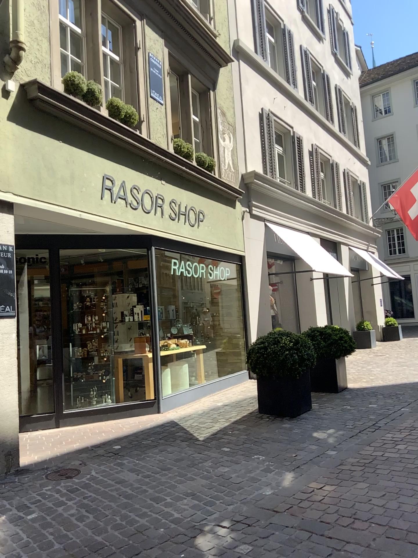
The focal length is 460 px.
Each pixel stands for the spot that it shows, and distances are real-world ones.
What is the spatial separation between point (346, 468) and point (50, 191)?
12.1ft

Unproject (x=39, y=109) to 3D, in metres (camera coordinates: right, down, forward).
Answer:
(-1.71, -1.69, 4.65)

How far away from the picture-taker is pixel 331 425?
16.3ft

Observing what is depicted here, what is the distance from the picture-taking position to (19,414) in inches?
177

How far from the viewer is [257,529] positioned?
2791mm

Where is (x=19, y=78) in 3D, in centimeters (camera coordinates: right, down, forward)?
(-190, -199, 464)

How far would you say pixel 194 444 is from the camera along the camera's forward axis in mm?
4555

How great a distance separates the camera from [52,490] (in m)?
3.53

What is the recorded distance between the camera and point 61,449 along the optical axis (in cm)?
450

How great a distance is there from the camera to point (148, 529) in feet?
9.53

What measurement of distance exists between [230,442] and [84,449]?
4.70 ft

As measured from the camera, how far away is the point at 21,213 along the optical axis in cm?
461

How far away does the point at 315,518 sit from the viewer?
2.84 m

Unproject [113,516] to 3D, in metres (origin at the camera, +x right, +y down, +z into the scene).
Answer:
(-0.64, 1.59, 3.09)
